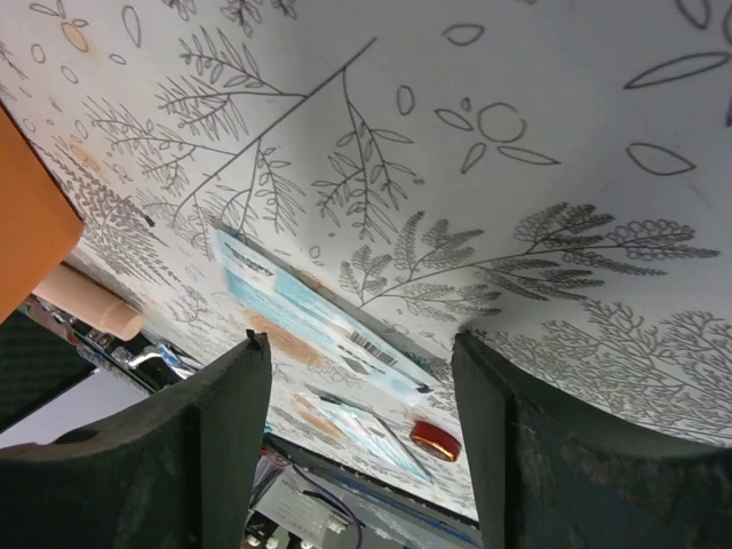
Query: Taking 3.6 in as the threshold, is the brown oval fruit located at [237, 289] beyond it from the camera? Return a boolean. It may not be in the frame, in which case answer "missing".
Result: missing
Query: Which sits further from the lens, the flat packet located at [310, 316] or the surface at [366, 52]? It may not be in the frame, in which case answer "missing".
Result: flat packet located at [310, 316]
